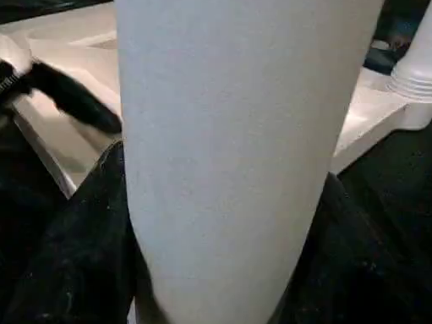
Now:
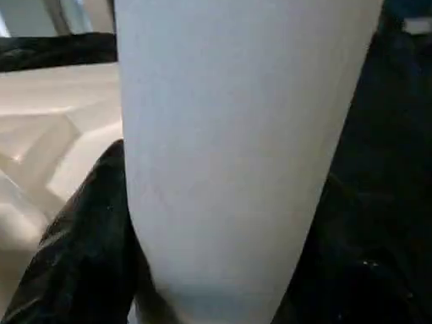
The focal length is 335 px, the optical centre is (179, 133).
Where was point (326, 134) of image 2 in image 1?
moved
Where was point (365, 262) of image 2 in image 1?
on the gripper
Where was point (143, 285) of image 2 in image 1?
on the gripper
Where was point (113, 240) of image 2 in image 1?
on the gripper
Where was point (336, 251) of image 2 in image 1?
on the gripper
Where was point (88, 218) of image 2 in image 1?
on the gripper
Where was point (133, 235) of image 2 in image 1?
on the gripper
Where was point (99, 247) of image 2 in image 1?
on the gripper
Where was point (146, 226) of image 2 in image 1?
on the gripper
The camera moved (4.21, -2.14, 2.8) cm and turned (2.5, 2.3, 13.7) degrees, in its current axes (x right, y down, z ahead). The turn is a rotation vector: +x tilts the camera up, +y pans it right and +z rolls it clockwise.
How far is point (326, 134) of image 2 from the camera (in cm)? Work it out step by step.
Same point in image 1: it moved, so can't triangulate
Depth by eye ≈ 5.6 cm
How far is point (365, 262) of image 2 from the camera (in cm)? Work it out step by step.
Same point in image 1: it moves with the camera, so can't triangulate
Depth by eye ≈ 5.8 cm
